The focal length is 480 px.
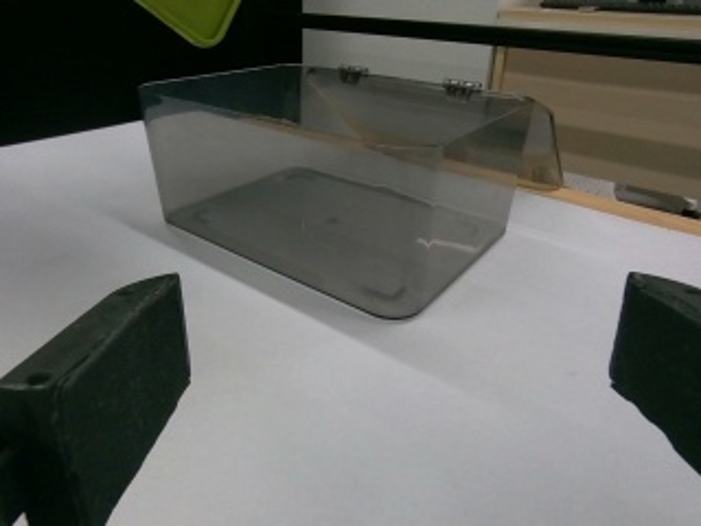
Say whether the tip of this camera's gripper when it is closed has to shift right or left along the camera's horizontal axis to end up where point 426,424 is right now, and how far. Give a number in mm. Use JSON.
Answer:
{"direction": "right", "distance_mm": 22}

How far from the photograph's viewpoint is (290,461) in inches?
7.34

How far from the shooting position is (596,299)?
0.289 meters

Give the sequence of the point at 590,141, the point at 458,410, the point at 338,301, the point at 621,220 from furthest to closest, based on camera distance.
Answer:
the point at 590,141
the point at 621,220
the point at 338,301
the point at 458,410

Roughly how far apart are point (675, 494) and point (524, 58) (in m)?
1.409

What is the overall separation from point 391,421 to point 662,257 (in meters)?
0.255

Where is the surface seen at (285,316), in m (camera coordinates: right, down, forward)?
(-0.036, 0.030, 0.268)

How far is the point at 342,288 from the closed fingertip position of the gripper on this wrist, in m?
0.163

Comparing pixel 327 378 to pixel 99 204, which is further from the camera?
pixel 99 204

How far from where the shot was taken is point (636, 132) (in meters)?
1.266

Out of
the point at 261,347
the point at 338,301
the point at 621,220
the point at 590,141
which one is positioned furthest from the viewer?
the point at 590,141

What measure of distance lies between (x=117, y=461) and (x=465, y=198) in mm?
231

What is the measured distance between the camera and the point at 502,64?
4.568 ft

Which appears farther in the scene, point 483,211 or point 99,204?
point 99,204

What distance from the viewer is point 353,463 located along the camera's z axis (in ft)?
0.611

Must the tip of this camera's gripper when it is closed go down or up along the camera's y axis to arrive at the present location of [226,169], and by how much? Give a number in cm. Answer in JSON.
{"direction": "up", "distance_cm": 6.6}

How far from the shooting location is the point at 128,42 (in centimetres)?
128.8

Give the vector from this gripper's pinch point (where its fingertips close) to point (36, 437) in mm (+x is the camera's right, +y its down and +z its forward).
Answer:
(-49, 13, -54)

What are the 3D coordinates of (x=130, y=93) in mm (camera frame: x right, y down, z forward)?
(-613, -473, 1327)

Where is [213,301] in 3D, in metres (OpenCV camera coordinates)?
(-0.080, 0.022, 0.279)

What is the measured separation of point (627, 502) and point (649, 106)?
4.404 ft

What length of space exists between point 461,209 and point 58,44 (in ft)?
4.141

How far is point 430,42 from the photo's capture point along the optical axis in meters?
1.480

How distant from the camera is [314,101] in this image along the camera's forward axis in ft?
1.438

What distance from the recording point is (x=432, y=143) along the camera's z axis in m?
0.389

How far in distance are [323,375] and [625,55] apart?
3.355 ft

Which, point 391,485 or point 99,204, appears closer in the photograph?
point 391,485
